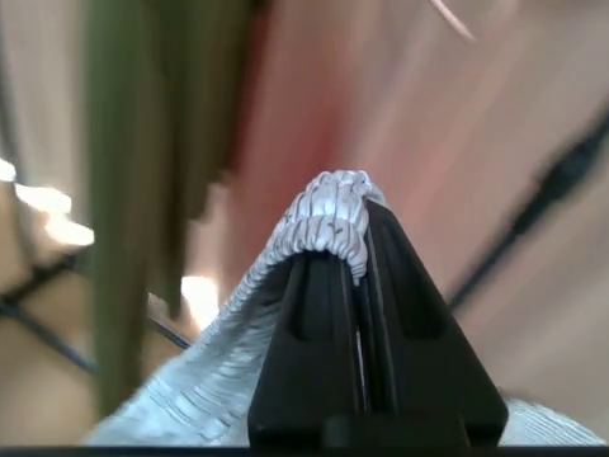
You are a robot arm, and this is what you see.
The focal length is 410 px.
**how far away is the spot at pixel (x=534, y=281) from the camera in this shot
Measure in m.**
Around 0.648 m

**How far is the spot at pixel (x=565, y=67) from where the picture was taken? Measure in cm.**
Around 45.5 cm

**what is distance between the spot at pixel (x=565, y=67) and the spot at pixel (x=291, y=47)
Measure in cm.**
Around 33.7 cm

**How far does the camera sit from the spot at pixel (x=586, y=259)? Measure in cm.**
Around 59.1 cm

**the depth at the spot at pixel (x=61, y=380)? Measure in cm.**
Around 80.1 cm

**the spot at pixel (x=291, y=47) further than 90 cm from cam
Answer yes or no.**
No

